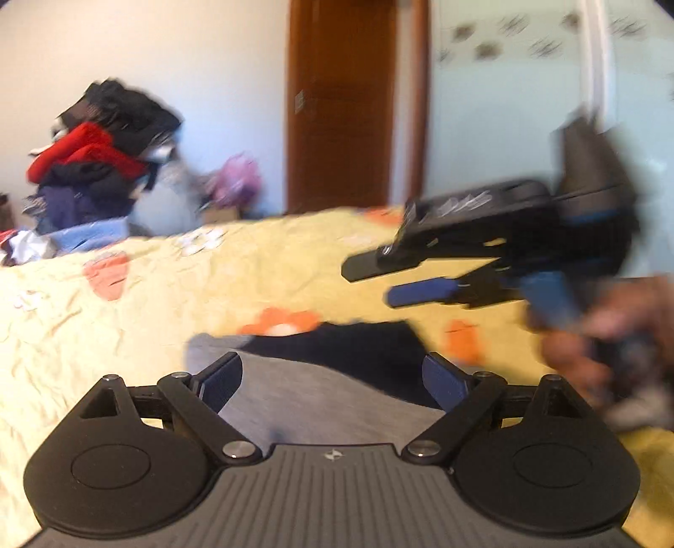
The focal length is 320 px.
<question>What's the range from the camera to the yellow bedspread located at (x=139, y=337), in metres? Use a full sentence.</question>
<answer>Along the camera's viewing axis, the yellow bedspread located at (x=139, y=337) is 0.290 metres out.</answer>
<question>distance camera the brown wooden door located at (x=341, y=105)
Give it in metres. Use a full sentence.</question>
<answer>The brown wooden door located at (x=341, y=105) is at a depth of 2.095 metres.</answer>
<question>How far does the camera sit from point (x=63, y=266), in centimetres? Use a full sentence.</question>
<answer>From where the picture was taken, point (x=63, y=266) is about 40.0 centimetres away.</answer>
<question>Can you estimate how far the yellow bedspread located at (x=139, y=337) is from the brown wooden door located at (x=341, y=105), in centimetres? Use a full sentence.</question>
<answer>A string stretched from the brown wooden door located at (x=341, y=105) to the yellow bedspread located at (x=139, y=337) would measure 227.8 centimetres.</answer>
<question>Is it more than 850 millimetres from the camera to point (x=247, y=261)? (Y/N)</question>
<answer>N</answer>
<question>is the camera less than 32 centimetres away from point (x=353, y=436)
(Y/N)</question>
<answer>Y</answer>
